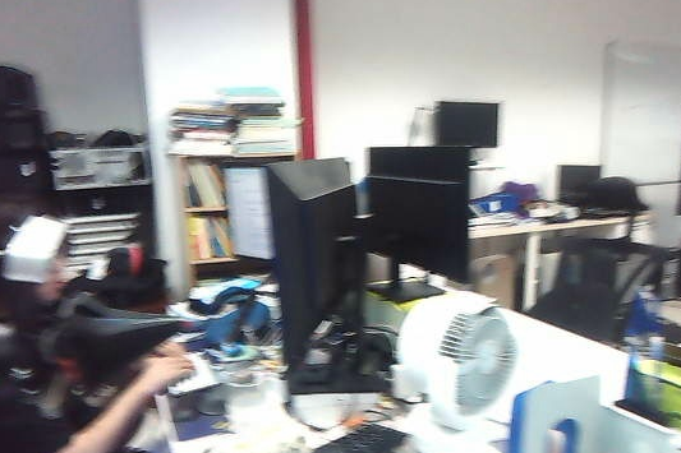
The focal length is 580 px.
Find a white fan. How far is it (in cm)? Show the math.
Location: (455, 341)
Opposite edges: (431, 297), (473, 424)
Span in pixels = √((473 - 431)² + (424 - 297)²) = 134 px
True span ≈ 25.6 cm
Depth = focal length × true span / span in pixels = 580 × 25.6 / 134 = 110.8 cm
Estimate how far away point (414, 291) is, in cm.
177.1
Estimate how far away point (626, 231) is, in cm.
241.2
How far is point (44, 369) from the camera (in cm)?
42.1
